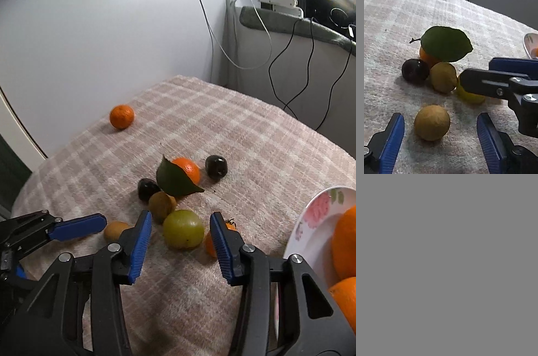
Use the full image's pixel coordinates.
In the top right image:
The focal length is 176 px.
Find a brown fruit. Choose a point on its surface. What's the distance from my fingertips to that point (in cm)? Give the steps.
Where the fingertips would meet: at (440, 117), depth ~ 13.1 cm
Brown fruit: at (432, 122), depth ~ 11.5 cm
Forward = object depth - fingertip depth = 11.5 - 13.1 = -1.6 cm
Right of the fingertips ~ -0.6 cm
Down from the fingertips ~ 0.0 cm
Distance = sqrt(forward**2 + right**2 + down**2) = sqrt((-1.6)**2 + (-0.6)**2 + 0.0**2) = 1.7 cm
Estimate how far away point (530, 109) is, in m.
0.072
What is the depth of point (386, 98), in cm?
13.6
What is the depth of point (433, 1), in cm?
29.5
